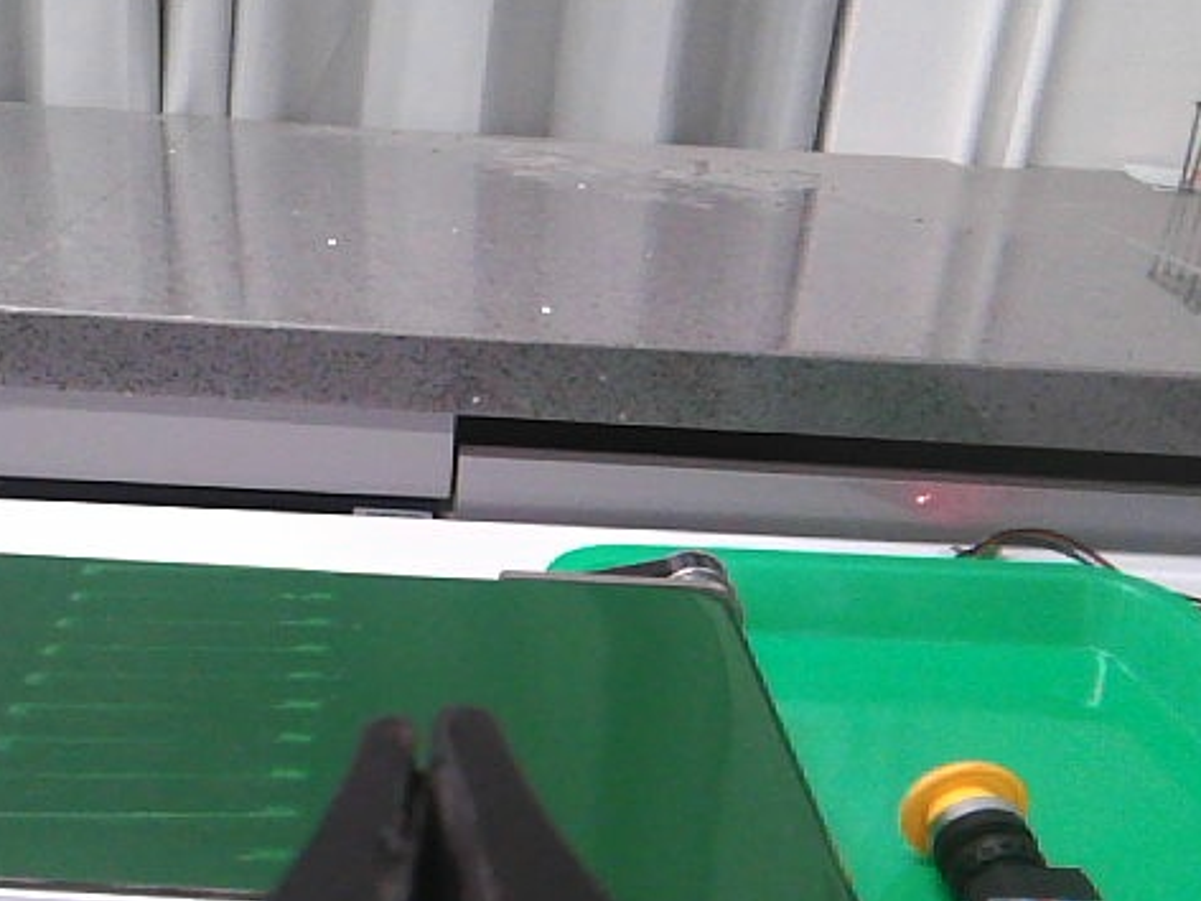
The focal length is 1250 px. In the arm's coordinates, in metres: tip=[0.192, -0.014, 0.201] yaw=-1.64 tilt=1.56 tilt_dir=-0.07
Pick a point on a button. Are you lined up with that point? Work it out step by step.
Button: at (1016, 876)
Where the gripper would land, going straight down: below the image
Gap right in the image ≈ 0.162 m
Gap up in the image ≈ 0.189 m
Image right, in the arm's axes = (cos(yaw), sin(yaw)) = (cos(-1.64), sin(-1.64)) = (-0.069, -0.998)
Image up, in the arm's axes = (-sin(yaw), cos(yaw)) = (0.998, -0.069)
Move = gap right * image right + gap up * image up = 0.162 * (-0.069, -0.998) + 0.189 * (0.998, -0.069) = (0.177, -0.175) m
Target = tip + move = (0.192, -0.014) + (0.177, -0.175) = (0.369, -0.189) m
Distance to move = sqrt(0.177^2 + (-0.175)^2) = 0.249 m
Lined up (within 0.02 m)? 0.249 >= 0.02, so no
